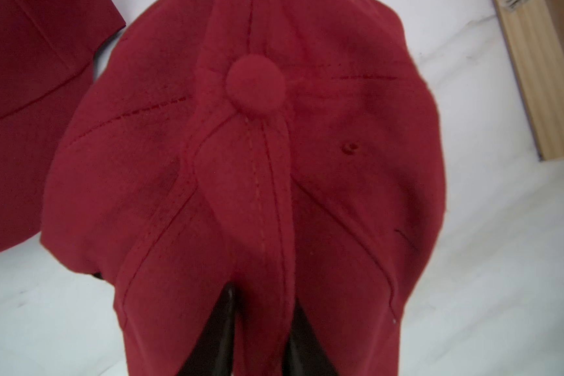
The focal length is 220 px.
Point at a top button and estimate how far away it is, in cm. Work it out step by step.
Location: (255, 79)
Edges: (239, 59), (272, 111)
Size in pixels = √((272 - 239)² + (111 - 59)²) = 62 px
True size ≈ 2.0 cm
Depth = focal length × true size / size in pixels = 220 × 2.0 / 62 = 7.1 cm
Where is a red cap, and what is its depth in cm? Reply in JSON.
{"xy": [30, 33], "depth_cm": 13.8}
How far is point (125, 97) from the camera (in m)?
0.089
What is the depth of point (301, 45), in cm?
8.4
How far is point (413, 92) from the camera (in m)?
0.084
